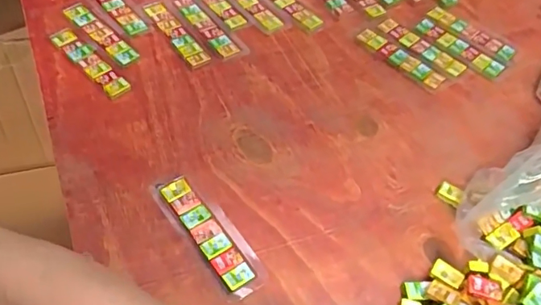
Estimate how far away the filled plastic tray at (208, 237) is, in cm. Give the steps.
Edges: (170, 180), (254, 289)
True size ~ 12.4 cm
Size in pixels = sqrt((254 - 170)**2 + (289 - 180)**2) = 138 px
Focal length ~ 500 px
Depth = focal length * true size / size in pixels = 500 * 12.4 / 138 = 44.9 cm
